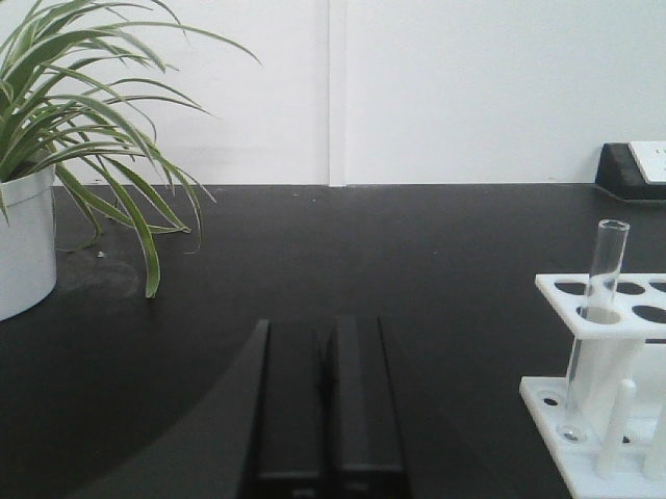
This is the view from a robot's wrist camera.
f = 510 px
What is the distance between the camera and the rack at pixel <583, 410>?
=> 338 mm
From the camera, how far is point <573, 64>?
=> 793 mm
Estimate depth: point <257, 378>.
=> 91 mm
